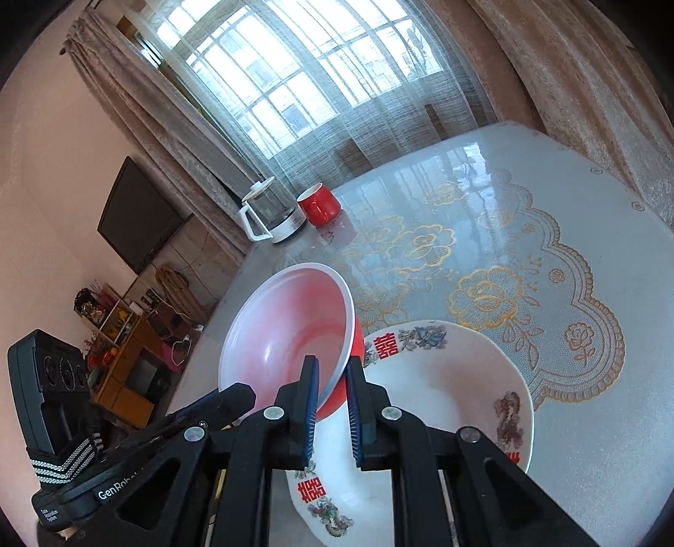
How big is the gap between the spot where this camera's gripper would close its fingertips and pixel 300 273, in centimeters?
7.2

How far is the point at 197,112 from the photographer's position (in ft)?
2.714

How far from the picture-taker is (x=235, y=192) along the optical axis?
1.039 meters

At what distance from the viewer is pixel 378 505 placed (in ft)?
0.485

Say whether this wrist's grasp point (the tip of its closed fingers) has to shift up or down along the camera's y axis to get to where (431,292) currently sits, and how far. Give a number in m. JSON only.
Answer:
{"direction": "up", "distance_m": 0.038}

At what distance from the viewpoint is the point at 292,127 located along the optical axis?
3.419 ft

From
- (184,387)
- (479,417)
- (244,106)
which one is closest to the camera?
(479,417)

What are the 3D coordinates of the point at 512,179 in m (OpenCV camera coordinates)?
(0.318, -0.201, 0.341)

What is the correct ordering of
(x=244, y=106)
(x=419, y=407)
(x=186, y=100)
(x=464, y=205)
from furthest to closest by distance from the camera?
1. (x=244, y=106)
2. (x=186, y=100)
3. (x=464, y=205)
4. (x=419, y=407)

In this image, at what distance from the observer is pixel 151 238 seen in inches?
59.04

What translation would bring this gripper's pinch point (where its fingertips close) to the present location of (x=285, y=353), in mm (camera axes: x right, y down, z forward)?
(-38, 11, 72)

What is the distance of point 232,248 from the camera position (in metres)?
1.362

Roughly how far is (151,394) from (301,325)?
3.110 meters

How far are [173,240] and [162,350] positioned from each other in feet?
4.706

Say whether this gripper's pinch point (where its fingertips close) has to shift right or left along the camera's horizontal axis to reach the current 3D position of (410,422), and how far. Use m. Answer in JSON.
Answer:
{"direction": "right", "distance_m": 0.024}

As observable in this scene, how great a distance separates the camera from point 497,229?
29.7 centimetres

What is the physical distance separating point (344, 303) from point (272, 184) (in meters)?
0.623

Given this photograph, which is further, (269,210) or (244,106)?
(244,106)

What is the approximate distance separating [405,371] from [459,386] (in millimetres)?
52

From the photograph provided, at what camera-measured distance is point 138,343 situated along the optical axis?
2152 millimetres

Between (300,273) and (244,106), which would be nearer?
(300,273)

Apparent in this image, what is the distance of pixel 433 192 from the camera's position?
45.6 cm

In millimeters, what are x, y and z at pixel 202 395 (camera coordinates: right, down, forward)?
(-251, 199, 433)

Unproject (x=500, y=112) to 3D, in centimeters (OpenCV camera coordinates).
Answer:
(57.5, -61.9, 57.3)

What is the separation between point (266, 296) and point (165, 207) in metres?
1.563

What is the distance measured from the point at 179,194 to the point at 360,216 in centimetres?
108.1

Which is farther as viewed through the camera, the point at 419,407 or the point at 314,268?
the point at 419,407
